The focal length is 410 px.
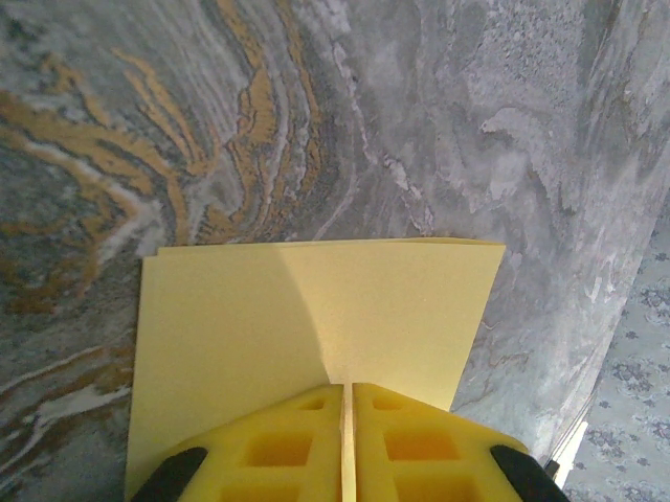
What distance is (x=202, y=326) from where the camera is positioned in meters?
0.061

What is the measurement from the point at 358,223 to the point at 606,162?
0.627 feet

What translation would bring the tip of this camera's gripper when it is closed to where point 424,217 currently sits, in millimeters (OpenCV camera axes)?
(19, -43, 4)

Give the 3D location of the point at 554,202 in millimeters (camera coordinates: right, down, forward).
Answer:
(87, -20, 167)

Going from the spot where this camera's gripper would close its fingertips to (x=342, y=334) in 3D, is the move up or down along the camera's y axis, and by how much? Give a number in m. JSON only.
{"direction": "up", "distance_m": 0.018}

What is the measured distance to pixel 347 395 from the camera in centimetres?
9.2

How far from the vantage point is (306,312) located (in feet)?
0.251

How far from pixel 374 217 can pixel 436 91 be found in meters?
0.030

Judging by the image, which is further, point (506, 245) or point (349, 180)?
point (506, 245)

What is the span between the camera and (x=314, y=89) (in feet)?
0.206

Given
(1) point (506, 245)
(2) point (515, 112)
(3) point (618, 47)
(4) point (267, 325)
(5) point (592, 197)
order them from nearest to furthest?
(4) point (267, 325)
(2) point (515, 112)
(1) point (506, 245)
(3) point (618, 47)
(5) point (592, 197)

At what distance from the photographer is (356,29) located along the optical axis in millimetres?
65

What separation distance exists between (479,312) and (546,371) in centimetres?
16.7

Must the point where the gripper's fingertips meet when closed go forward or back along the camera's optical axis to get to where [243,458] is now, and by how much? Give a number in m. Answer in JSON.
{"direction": "back", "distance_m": 0.030}

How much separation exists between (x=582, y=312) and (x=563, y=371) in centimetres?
5.3

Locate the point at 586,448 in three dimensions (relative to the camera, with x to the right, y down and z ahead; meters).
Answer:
(0.382, 0.305, 0.630)

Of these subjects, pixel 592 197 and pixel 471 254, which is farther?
pixel 592 197

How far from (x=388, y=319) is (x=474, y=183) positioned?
0.044m

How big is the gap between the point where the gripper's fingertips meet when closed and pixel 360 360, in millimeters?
11

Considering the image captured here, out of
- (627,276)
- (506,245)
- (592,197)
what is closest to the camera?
(506,245)

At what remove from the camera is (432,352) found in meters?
0.121

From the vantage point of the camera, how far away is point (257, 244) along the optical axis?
0.210 ft

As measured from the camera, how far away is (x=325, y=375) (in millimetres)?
87

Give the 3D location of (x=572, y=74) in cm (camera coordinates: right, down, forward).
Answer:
(7.9, -6.0, 13.8)

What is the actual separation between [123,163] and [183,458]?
0.142ft

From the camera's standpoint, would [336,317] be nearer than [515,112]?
Yes

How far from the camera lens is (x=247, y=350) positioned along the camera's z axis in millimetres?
69
